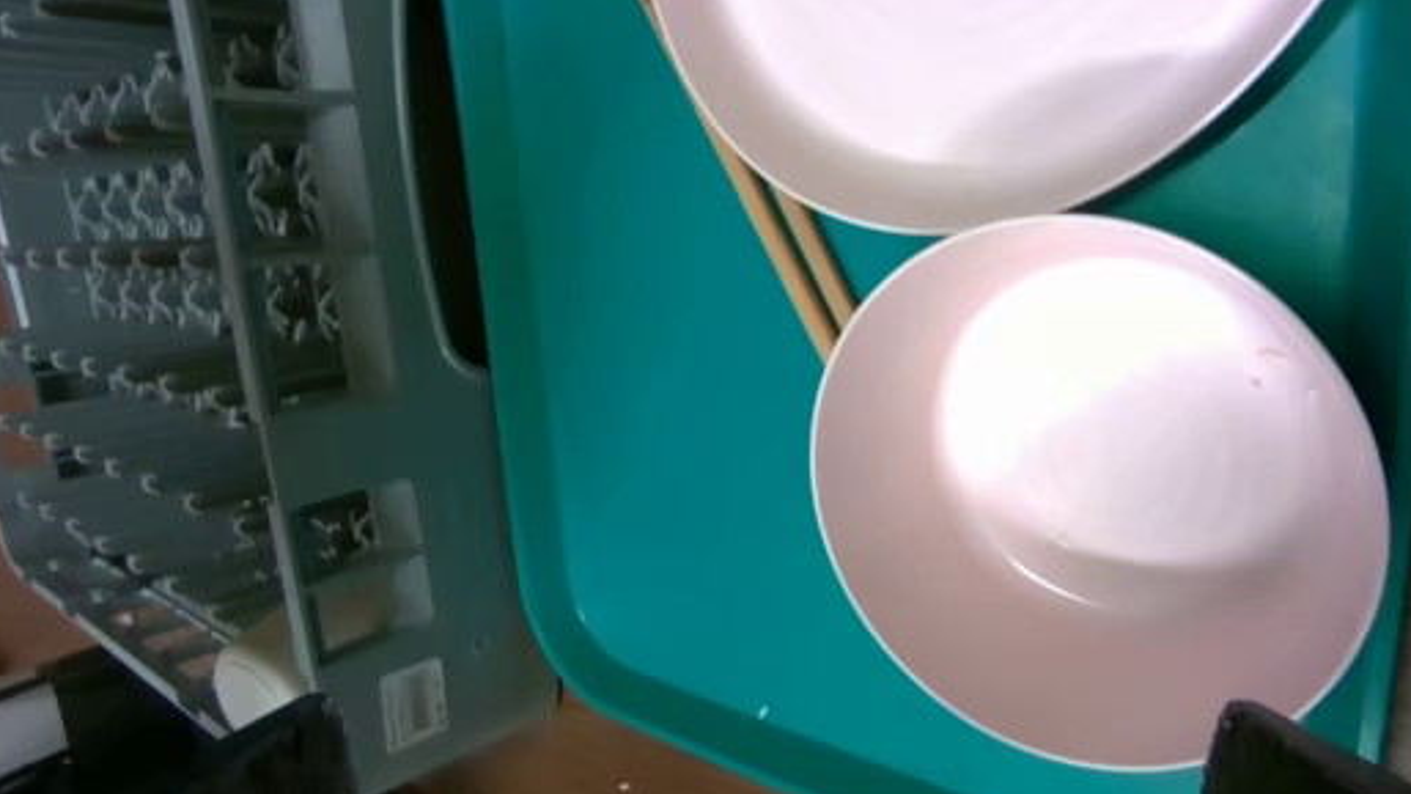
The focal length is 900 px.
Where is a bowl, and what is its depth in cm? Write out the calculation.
Location: (1102, 482)
Edge pixels: (853, 602), (1342, 376)
Span in the image = sqrt((1342 - 853)^2 + (602 - 376)^2) = 539 px
True span: about 12.1 cm
Depth = focal length * true span / span in the image = 900 * 12.1 / 539 = 20.2 cm
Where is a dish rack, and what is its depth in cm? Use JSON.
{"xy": [199, 78], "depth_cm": 27.4}
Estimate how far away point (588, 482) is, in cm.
35.4
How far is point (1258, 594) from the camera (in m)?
0.197
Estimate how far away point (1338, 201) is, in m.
0.182
